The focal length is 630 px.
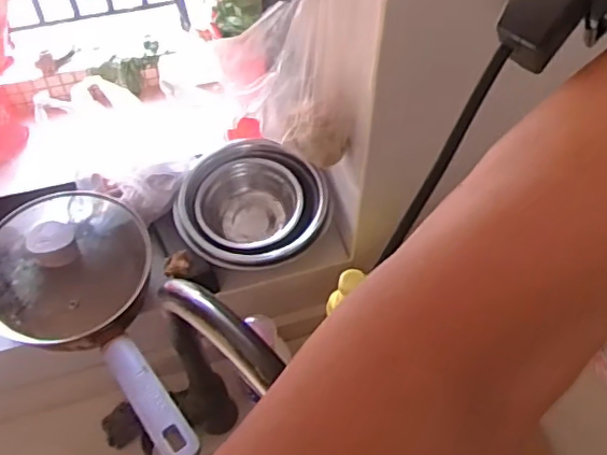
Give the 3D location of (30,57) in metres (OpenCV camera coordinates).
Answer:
(-0.935, -0.583, 2.135)

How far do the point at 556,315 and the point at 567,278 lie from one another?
0.011 m

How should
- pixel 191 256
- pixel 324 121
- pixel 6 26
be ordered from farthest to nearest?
1. pixel 6 26
2. pixel 191 256
3. pixel 324 121

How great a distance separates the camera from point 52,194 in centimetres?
75.1

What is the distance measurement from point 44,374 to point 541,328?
29.45 inches

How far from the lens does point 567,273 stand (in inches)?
6.81

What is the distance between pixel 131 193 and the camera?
30.30 inches

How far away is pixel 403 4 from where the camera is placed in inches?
18.64

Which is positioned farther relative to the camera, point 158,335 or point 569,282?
point 158,335

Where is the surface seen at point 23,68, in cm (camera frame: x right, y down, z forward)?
(-95.5, -54.3, 212.1)

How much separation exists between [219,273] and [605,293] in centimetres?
59.7

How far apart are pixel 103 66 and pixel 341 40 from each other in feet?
6.535

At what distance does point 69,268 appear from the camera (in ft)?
2.183

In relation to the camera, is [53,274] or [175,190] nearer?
[53,274]

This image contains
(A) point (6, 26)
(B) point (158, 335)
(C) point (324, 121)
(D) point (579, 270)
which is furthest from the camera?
(A) point (6, 26)

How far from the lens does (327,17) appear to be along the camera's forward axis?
21.16 inches

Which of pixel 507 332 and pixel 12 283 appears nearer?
pixel 507 332

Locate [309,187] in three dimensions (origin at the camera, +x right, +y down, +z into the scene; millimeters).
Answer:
(7, -49, 769)

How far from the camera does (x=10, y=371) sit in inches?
29.85

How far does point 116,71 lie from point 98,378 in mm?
1809

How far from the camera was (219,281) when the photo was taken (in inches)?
29.48

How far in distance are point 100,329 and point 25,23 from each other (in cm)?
185.4

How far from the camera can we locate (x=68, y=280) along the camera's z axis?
0.674 meters
